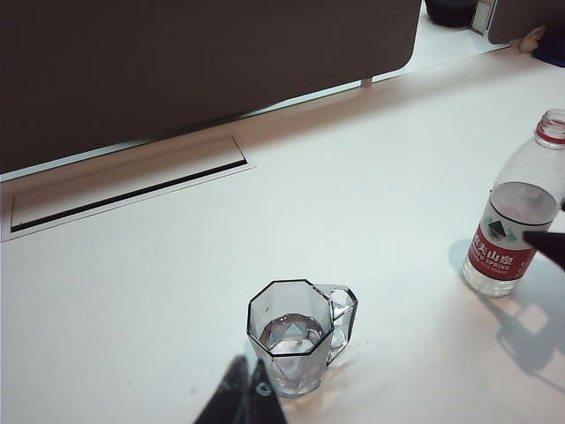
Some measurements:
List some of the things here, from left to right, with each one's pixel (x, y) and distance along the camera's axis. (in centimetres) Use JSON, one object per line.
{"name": "dark desk divider panel", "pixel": [76, 77], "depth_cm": 60.8}
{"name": "clear glass mug", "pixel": [297, 328], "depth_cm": 43.7}
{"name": "plastic water bottle", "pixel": [528, 193], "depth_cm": 37.6}

